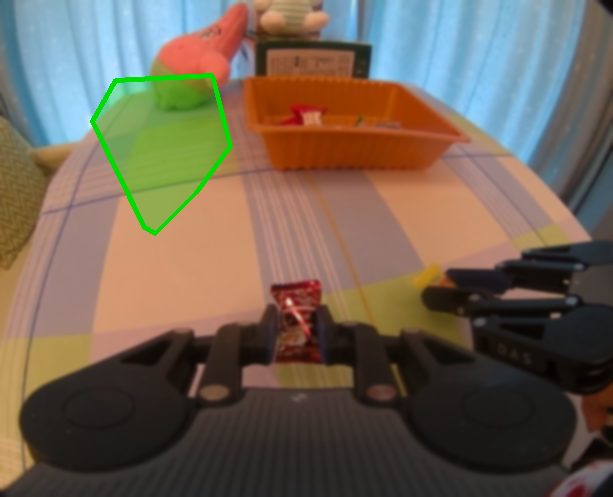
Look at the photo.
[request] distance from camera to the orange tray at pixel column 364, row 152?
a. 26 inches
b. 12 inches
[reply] b.
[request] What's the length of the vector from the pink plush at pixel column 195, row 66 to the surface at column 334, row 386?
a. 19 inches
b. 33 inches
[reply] a.
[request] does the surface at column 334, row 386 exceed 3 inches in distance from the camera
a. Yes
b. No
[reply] a.
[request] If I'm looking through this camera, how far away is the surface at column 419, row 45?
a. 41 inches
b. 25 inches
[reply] b.
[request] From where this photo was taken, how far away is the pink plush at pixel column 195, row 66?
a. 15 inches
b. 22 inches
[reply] a.
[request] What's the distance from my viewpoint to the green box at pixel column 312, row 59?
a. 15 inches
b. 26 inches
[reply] a.
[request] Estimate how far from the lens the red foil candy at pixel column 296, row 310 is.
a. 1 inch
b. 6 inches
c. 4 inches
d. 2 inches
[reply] b.
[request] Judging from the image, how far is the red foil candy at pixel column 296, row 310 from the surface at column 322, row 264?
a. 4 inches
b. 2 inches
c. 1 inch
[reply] a.
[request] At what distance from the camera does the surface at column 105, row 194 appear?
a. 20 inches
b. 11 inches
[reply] b.
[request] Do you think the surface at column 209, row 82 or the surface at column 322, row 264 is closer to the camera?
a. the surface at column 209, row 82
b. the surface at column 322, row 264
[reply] b.
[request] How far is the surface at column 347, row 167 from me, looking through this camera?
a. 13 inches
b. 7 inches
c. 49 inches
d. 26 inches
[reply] a.
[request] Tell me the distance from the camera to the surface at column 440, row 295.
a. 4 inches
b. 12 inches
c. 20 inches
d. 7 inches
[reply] d.
